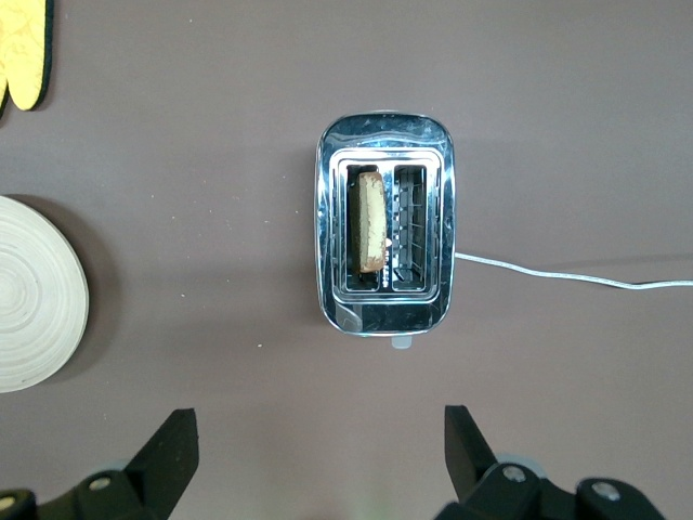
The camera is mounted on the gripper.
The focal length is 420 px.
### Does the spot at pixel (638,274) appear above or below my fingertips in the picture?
above

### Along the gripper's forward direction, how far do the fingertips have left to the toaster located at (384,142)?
12in

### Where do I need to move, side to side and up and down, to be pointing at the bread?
right 1in; up 3in

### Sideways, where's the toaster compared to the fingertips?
right 2in

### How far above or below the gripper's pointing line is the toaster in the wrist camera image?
up 6in

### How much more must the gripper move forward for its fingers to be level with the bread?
10in

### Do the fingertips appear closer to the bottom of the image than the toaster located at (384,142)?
yes

